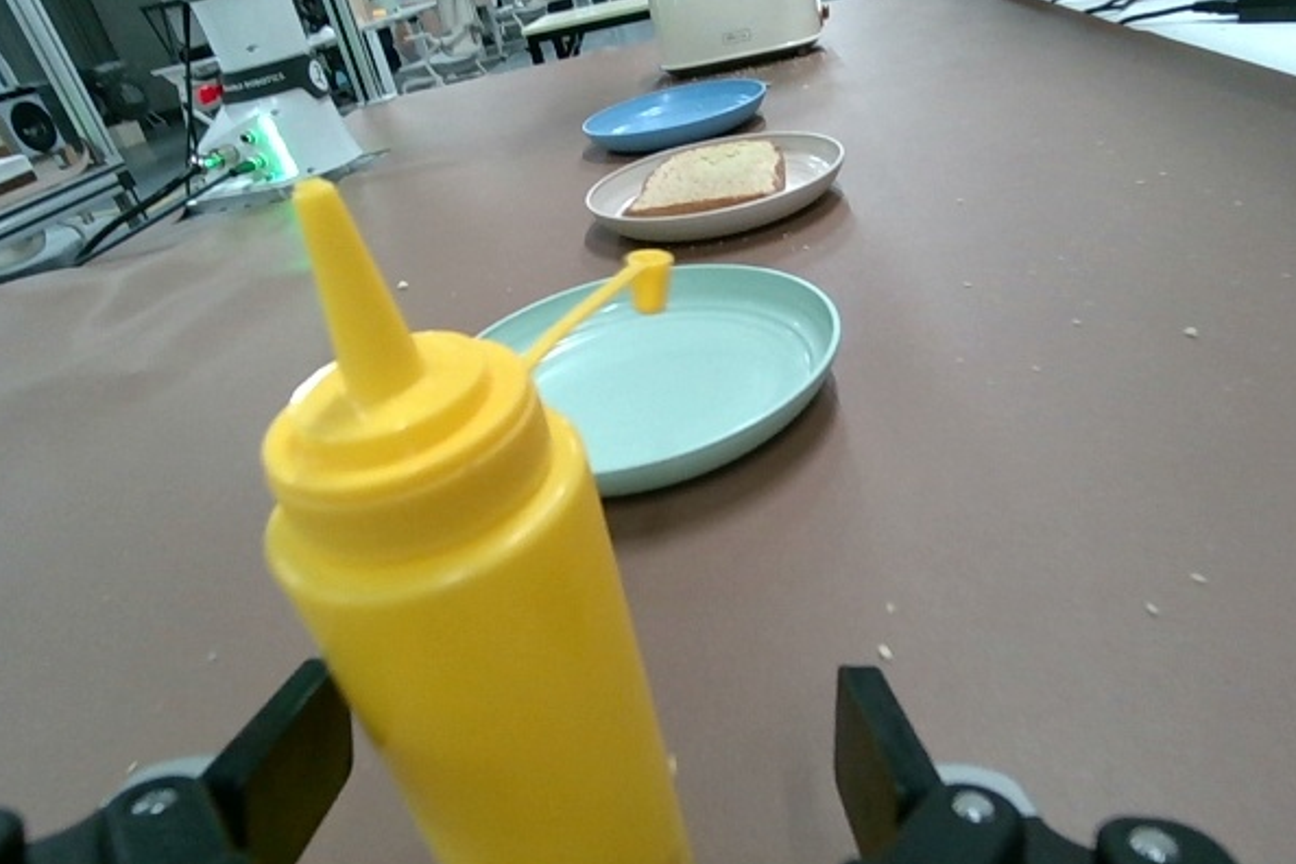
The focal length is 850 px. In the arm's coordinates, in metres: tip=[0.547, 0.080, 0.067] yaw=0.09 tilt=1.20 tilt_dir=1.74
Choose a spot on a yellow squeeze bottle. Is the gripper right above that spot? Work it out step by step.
Yellow squeeze bottle: pixel (441, 553)
Where the gripper would land: below the image
Gap right in the image ≈ -0.002 m
Gap up in the image ≈ -0.035 m, after correcting for the viewing angle (in raw pixels, the point is above the landing spot)
Image right, in the arm's axes = (cos(yaw), sin(yaw)) = (cos(0.09), sin(0.09)) = (0.996, 0.090)
Image up, in the arm's axes = (-sin(yaw), cos(yaw)) = (-0.090, 0.996)
Move = gap right × image right + gap up × image up = -0.002 × (0.996, 0.090) + (-0.035) × (-0.090, 0.996) = (0.001, -0.035) m
New position = tip + move = (0.547, 0.080) + (0.001, -0.035) = (0.548, 0.045) m
Distance to move = √(0.001² + (-0.035)²) = 0.035 m
Lined up (within 0.02 m)? 0.035 ≥ 0.02, so no
